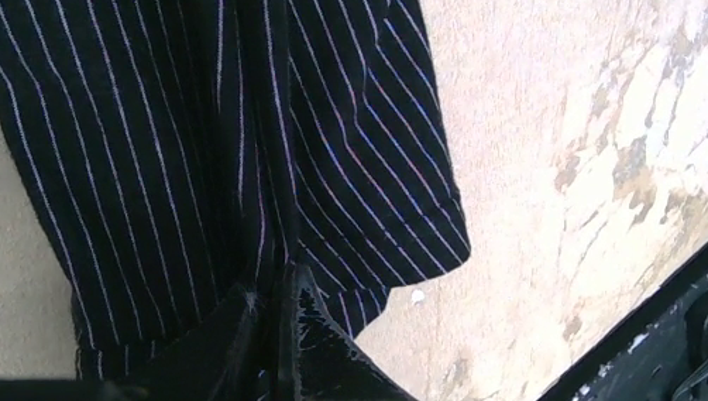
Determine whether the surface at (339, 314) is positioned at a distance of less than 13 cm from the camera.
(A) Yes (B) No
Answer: (B)
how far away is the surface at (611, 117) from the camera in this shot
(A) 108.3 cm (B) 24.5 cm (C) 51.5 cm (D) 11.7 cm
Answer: (B)
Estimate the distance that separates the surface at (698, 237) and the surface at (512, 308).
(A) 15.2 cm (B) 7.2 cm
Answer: (A)
